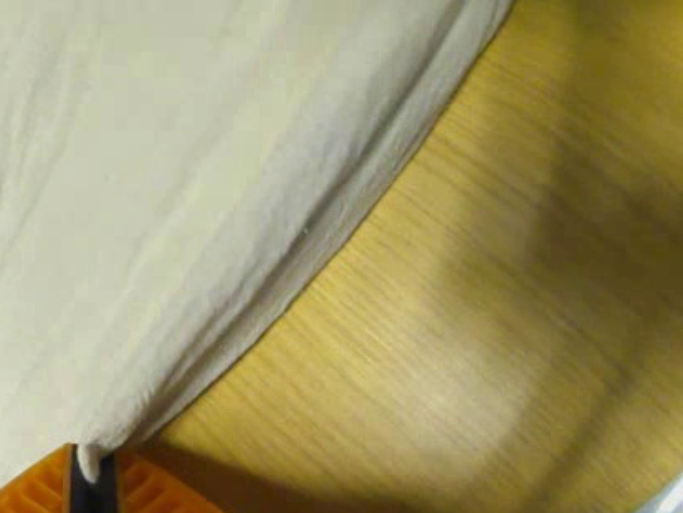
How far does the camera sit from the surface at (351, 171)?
~12.6 centimetres.

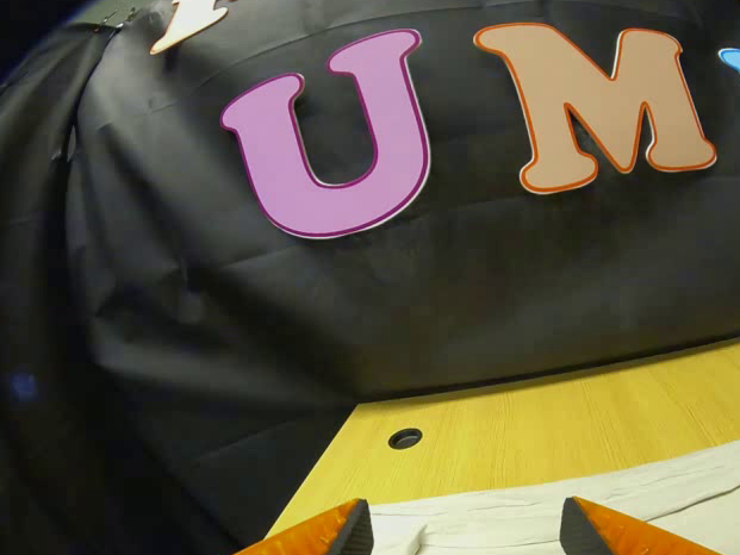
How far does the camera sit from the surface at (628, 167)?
~40.4 centimetres.

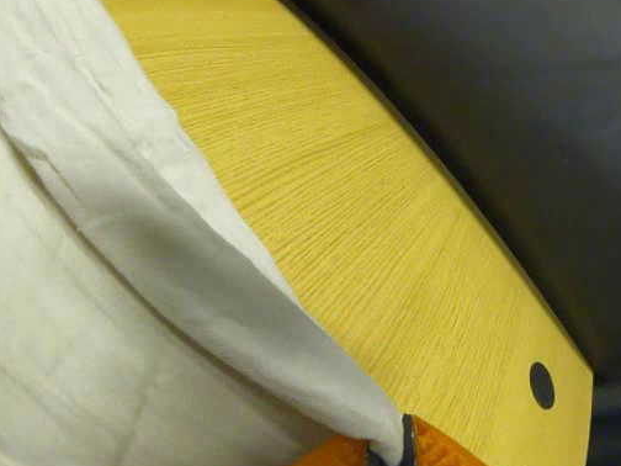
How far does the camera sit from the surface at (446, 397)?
~24.4 centimetres.

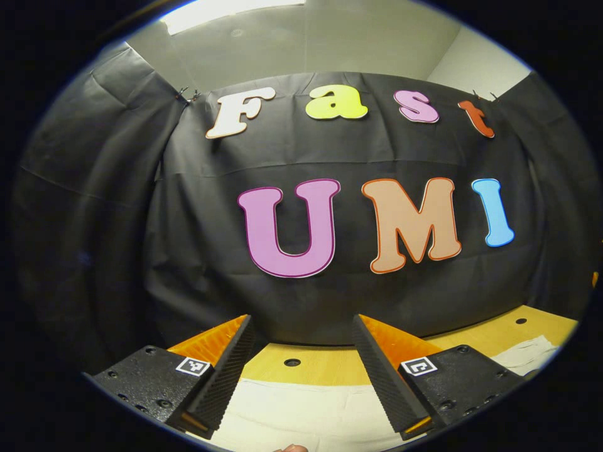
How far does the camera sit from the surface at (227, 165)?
~63.6 centimetres.

